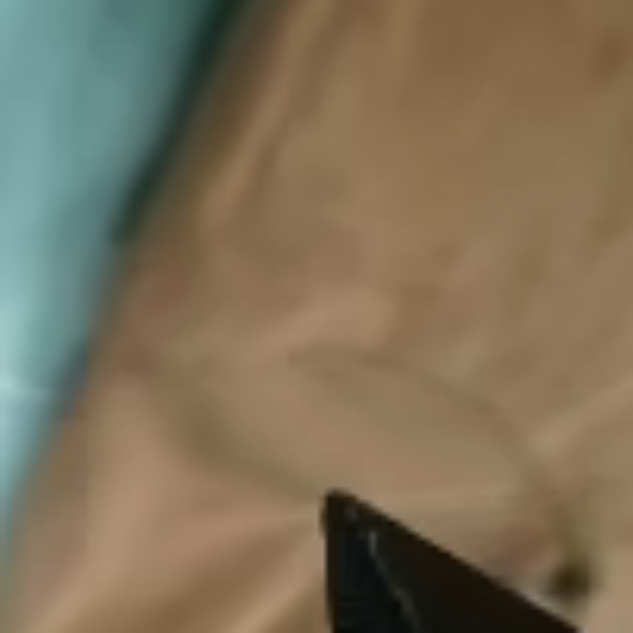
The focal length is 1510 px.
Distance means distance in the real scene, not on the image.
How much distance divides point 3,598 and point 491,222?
0.11m

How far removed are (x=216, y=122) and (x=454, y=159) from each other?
0.06 metres

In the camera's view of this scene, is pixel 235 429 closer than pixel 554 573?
Yes

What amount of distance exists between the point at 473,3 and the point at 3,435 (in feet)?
0.34

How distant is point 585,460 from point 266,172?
170mm

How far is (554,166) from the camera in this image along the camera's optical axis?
11.50 inches

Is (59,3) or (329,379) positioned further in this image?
(329,379)

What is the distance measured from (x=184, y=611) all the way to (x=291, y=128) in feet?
0.36

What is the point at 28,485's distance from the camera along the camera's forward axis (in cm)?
24.3

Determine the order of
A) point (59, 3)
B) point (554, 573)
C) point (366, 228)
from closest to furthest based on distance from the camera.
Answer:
point (59, 3) → point (366, 228) → point (554, 573)

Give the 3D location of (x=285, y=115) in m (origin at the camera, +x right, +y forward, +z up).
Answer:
(-0.005, 0.232, 0.031)

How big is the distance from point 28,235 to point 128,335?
33mm

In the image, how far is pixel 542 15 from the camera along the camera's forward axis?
26.2 cm

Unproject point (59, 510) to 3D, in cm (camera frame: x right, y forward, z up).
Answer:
(-4.3, 25.2, -3.3)

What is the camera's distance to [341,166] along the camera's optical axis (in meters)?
0.25

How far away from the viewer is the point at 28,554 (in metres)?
0.25

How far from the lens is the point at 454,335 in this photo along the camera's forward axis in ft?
1.00

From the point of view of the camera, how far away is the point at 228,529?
291 mm

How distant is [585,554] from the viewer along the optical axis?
414 mm

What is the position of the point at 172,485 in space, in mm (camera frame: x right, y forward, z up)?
(-26, 269, -30)

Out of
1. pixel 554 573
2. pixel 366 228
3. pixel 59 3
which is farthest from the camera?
pixel 554 573

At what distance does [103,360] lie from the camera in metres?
0.24

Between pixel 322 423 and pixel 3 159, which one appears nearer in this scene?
pixel 3 159
